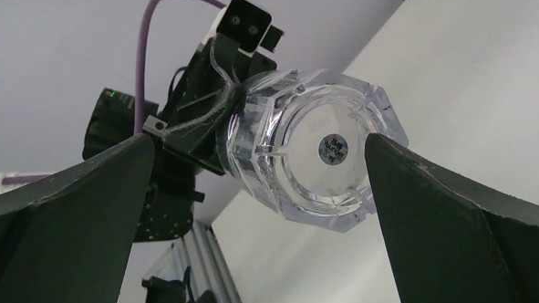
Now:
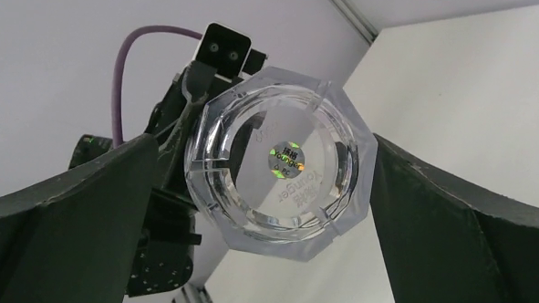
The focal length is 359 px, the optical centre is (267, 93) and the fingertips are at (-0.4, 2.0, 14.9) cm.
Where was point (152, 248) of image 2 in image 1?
[159, 200]
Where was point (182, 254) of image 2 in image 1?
[185, 208]
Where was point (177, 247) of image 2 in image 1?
[181, 202]
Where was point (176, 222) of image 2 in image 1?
[181, 179]
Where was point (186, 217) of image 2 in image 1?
[192, 176]
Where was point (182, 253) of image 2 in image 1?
[185, 207]
